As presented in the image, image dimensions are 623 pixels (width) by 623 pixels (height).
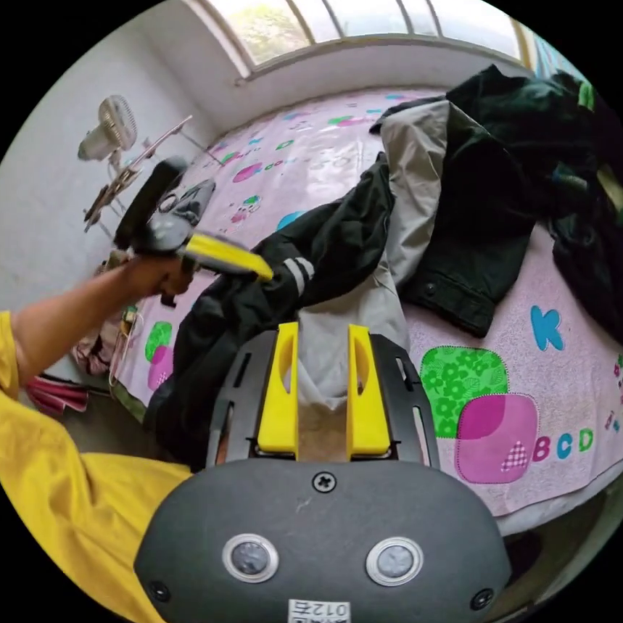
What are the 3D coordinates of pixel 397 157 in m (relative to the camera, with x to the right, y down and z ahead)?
(0.157, -0.294, 0.303)

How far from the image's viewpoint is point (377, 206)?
0.313 metres

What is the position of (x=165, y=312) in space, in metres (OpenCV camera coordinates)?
(-0.443, -0.004, 0.530)

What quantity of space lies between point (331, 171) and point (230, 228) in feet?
1.112

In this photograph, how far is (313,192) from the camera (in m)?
0.491

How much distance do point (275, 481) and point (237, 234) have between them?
59.1 cm

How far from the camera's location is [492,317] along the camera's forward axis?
228mm

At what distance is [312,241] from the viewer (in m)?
0.376

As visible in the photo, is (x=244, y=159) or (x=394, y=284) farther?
(x=244, y=159)

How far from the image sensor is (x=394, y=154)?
0.303 metres

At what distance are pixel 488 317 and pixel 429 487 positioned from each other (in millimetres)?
300

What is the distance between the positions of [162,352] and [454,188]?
2.474ft

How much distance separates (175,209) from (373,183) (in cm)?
73.1

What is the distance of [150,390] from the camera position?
0.435 meters

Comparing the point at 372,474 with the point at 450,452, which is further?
the point at 450,452

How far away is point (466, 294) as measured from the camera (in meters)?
0.248

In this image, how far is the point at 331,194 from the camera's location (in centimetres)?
46.3

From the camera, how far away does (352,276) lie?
0.256 meters

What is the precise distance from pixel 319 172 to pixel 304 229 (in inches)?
11.32

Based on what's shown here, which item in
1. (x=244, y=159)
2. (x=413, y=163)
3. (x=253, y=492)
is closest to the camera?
(x=253, y=492)

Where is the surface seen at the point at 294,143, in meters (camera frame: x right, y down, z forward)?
(-0.081, -0.720, 0.709)

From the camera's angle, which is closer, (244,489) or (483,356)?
(244,489)

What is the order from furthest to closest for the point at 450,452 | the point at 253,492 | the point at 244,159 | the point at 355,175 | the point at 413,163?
the point at 244,159 → the point at 355,175 → the point at 413,163 → the point at 450,452 → the point at 253,492
